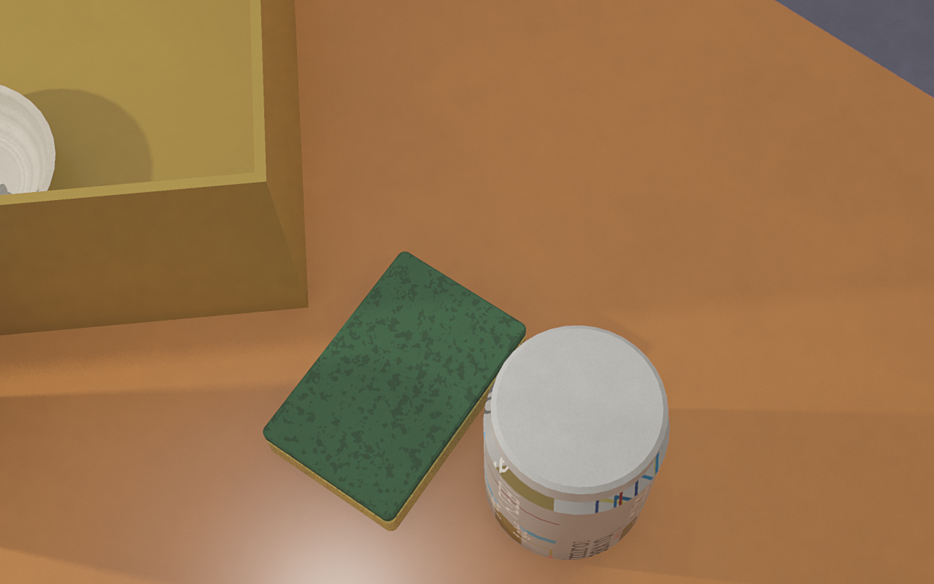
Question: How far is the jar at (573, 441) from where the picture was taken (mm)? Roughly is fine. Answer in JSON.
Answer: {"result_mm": 454}

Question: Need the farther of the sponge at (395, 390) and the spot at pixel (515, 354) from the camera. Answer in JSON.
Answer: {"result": "sponge at (395, 390)"}

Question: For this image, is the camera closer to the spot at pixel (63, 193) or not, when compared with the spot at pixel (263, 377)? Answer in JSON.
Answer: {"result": true}

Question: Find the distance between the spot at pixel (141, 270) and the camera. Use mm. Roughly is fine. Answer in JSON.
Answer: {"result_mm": 538}

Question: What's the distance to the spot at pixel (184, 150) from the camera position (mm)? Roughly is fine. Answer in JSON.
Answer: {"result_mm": 620}

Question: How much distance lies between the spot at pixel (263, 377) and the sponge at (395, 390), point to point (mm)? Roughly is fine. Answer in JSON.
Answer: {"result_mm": 67}

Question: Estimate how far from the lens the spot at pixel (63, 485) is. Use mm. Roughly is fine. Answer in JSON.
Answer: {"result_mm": 558}

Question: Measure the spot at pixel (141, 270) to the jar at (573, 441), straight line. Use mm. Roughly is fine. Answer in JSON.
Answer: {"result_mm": 202}

